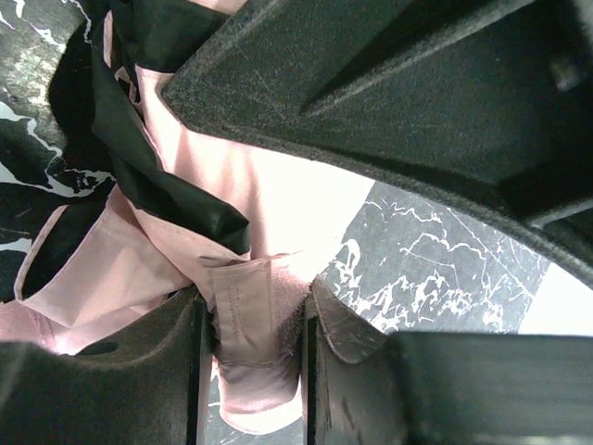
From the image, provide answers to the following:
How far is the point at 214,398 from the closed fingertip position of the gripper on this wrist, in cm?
7.8

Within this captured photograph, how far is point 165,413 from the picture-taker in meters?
0.074

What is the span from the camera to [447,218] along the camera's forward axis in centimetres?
29.9

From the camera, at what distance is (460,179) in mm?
81

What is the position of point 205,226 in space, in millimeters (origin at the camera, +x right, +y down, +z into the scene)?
(-23, 1, 100)

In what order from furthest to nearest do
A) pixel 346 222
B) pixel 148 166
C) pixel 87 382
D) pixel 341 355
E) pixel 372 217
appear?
pixel 372 217, pixel 346 222, pixel 148 166, pixel 341 355, pixel 87 382

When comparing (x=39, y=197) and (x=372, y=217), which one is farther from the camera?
(x=372, y=217)

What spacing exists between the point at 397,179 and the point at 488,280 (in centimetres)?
38.1

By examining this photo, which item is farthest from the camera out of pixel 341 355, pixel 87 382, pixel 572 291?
pixel 572 291

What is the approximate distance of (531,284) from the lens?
55.1 cm

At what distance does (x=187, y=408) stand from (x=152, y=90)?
73mm

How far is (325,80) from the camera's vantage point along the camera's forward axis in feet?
0.254

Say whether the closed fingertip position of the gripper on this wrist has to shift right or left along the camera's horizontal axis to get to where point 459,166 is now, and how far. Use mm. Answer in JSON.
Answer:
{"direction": "right", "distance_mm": 46}

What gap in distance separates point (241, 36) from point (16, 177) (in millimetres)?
75

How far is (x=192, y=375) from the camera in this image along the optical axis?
9.8 centimetres

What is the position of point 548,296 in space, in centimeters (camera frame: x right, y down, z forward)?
(37.3, 11.0, 60.6)

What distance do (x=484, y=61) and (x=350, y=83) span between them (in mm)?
22

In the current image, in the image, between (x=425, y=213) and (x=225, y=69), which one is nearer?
(x=225, y=69)

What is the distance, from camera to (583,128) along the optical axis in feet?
0.233

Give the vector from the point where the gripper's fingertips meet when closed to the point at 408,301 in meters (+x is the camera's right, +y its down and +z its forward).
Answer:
(0.096, 0.039, 0.150)

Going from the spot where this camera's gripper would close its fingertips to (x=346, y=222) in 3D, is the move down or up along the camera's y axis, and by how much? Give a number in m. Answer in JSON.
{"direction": "up", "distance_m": 0.019}

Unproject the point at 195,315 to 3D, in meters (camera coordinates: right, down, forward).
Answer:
(-0.026, 0.024, 0.101)

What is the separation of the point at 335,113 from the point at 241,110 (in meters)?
0.020

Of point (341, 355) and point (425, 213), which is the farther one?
point (425, 213)

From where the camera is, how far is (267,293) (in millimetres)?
109

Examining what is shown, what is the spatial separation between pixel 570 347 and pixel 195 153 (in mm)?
79

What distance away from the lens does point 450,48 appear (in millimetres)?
68
